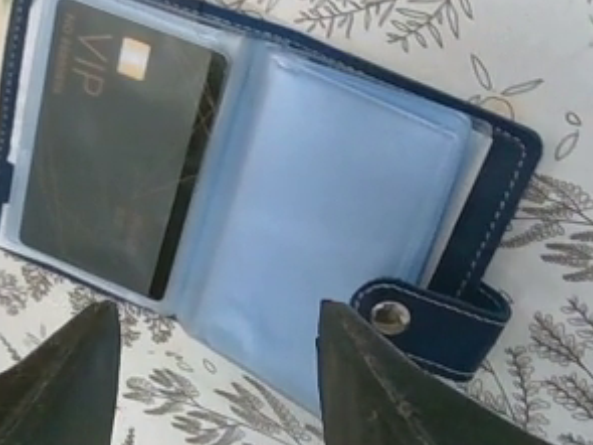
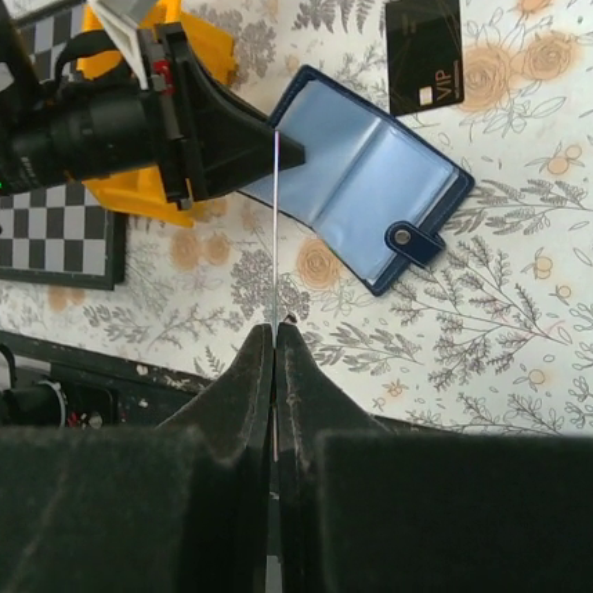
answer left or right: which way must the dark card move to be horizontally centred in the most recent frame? left
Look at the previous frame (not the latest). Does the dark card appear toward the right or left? left
